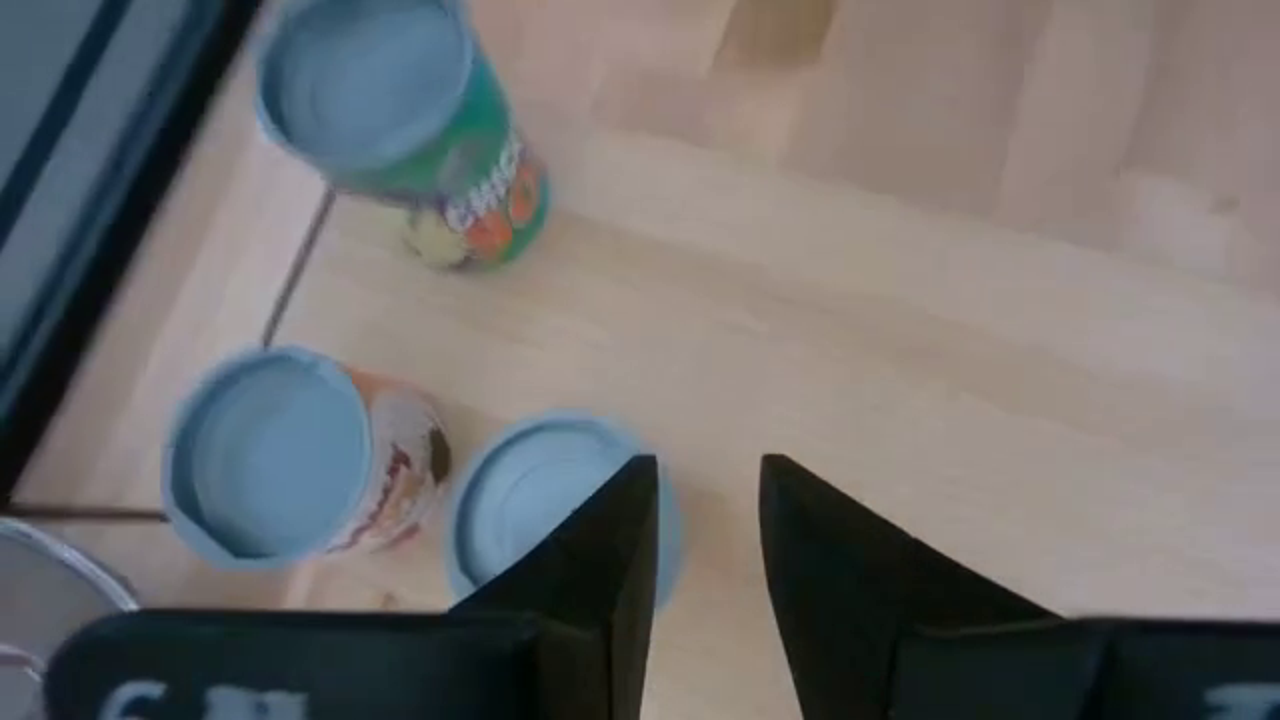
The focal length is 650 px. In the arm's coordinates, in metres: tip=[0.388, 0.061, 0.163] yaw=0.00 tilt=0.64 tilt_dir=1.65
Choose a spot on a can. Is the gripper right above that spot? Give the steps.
Can: at (385, 107)
Spot straight below the gripper: (699, 522)
Offset right in the image ~ -0.085 m
Offset up in the image ~ 0.108 m
Image right, in the arm's axes = (cos(yaw), sin(yaw)) = (cos(0.00), sin(0.00)) = (1.000, 0.000)
Image up, in the arm's axes = (-sin(yaw), cos(yaw)) = (0.000, 1.000)
Move = offset right * image right + offset up * image up = -0.085 * (1.000, 0.000) + 0.108 * (0.000, 1.000) = (-0.085, 0.108) m
New position = tip + move = (0.388, 0.061) + (-0.085, 0.108) = (0.303, 0.169) m
Distance to move = sqrt((-0.085)**2 + 0.108**2) = 0.137 m
Lined up (within 0.02 m)? 0.137 >= 0.02, so no
